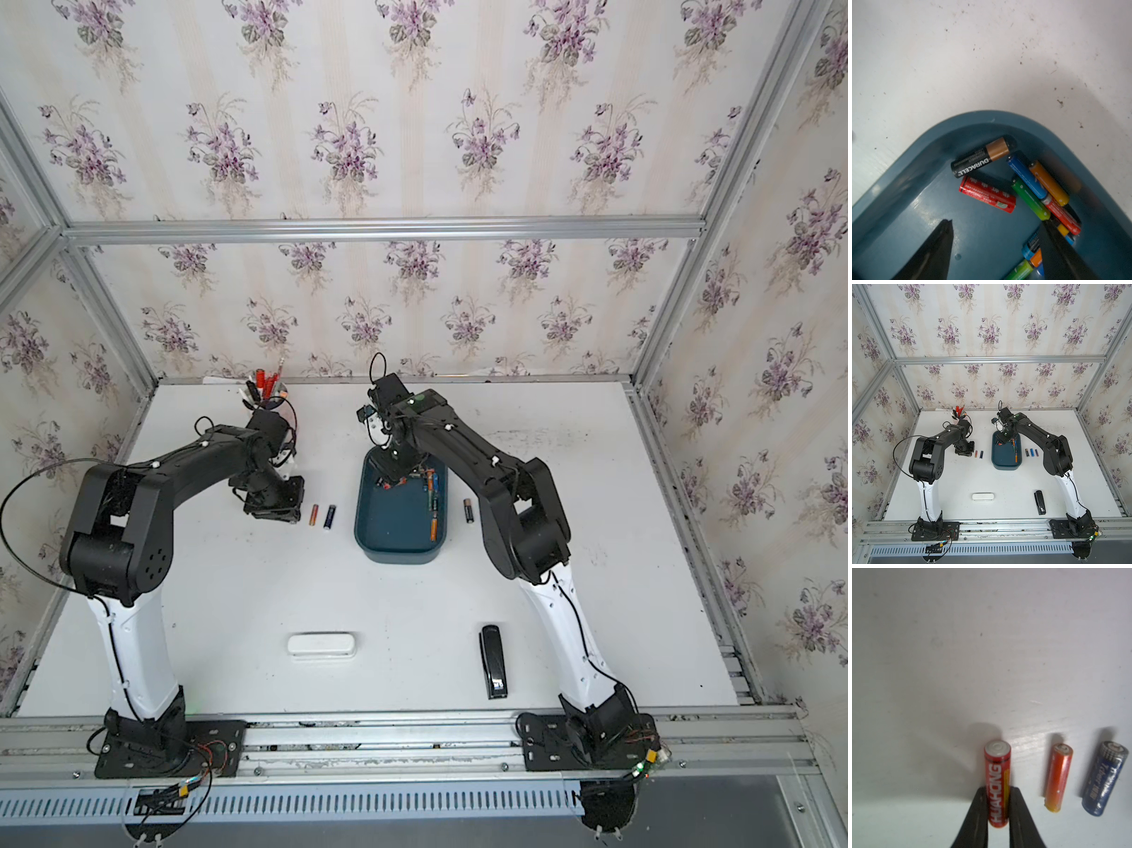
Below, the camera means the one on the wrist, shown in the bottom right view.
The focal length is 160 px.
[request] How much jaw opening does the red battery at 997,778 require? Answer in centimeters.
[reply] approximately 1.2 cm
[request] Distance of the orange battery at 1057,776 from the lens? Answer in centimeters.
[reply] approximately 9.0 cm
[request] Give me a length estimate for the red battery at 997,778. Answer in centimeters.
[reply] approximately 4.9 cm
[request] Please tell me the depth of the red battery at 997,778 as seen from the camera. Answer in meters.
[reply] approximately 0.077 m
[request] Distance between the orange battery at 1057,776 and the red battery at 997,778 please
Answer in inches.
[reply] approximately 1.5 in
